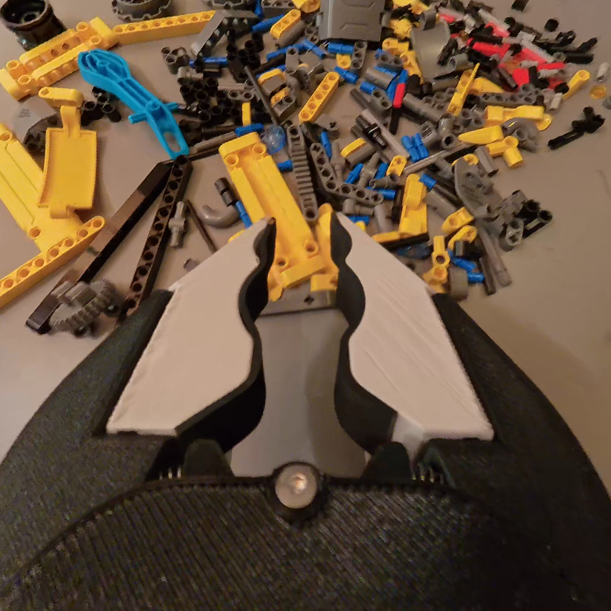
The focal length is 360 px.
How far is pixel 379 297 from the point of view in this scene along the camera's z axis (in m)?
0.095

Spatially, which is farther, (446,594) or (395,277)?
(395,277)

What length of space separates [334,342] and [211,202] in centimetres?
9.8

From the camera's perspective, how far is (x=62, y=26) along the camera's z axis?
0.690ft

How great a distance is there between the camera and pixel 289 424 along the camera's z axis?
0.543ft

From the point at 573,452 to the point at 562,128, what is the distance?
0.212 meters

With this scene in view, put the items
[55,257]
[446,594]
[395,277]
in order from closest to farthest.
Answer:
[446,594]
[395,277]
[55,257]

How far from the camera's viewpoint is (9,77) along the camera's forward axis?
0.197 metres

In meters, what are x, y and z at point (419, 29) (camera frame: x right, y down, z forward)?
(0.070, -0.170, 0.201)

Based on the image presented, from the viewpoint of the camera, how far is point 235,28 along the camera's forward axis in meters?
0.205

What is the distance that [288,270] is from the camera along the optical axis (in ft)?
0.559

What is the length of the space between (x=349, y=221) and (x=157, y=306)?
0.070m

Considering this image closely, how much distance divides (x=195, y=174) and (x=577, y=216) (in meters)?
0.207

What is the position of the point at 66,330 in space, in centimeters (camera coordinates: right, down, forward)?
(-10.4, 1.0, 15.8)

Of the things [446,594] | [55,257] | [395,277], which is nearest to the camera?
[446,594]

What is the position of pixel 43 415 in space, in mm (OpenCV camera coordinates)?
(-49, 20, 69)

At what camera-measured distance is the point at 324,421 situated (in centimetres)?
16.6

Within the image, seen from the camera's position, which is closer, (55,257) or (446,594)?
(446,594)

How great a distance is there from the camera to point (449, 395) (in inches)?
2.85

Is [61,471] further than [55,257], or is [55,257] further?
[55,257]

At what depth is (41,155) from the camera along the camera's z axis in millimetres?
193

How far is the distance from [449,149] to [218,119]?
5.17 inches

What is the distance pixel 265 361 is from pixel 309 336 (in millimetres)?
24
